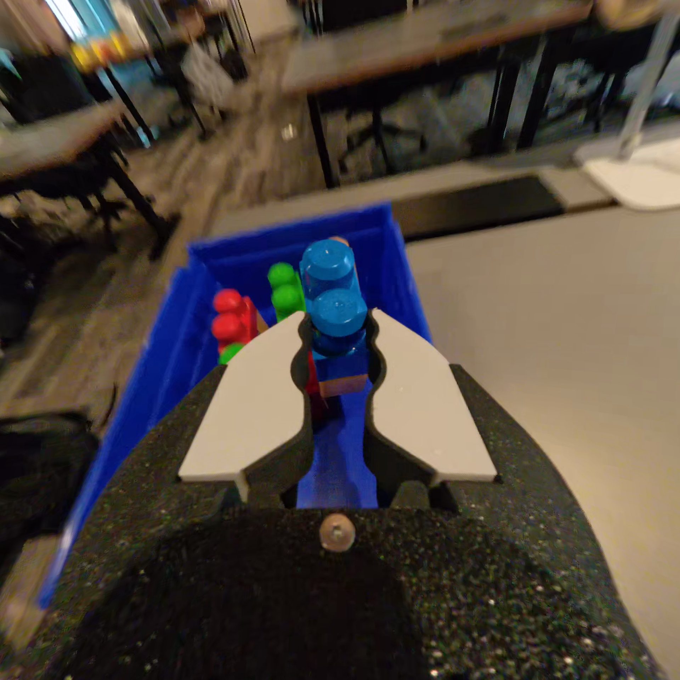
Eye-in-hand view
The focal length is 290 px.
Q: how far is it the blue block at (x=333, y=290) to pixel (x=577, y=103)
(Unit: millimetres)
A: Roughly 2580 millimetres.
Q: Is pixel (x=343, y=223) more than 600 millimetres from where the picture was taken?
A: No
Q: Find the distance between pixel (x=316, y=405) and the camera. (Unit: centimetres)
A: About 24.7 centimetres from the camera.
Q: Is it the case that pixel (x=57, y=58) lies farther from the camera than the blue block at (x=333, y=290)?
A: Yes
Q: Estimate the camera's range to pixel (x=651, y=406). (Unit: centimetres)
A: 22.4 centimetres from the camera.
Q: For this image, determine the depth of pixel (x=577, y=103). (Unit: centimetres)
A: Close to 173.3 centimetres.
